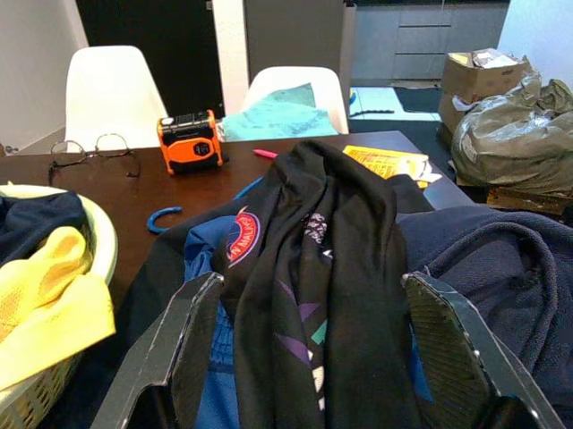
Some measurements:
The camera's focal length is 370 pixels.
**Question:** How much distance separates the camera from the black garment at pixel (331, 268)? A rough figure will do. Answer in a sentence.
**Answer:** Seen from the camera, the black garment at pixel (331, 268) lies at a depth of 23 cm.

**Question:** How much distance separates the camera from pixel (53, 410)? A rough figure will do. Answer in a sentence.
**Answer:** Seen from the camera, pixel (53, 410) lies at a depth of 25 cm.

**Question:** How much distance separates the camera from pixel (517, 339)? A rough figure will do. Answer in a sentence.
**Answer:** Seen from the camera, pixel (517, 339) lies at a depth of 21 cm.

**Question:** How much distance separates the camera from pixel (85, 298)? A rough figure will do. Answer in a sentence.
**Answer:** Seen from the camera, pixel (85, 298) lies at a depth of 22 cm.

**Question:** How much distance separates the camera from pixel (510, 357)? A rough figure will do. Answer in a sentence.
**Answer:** Seen from the camera, pixel (510, 357) lies at a depth of 7 cm.

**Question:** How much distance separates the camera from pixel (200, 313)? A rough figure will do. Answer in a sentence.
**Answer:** Seen from the camera, pixel (200, 313) lies at a depth of 9 cm.

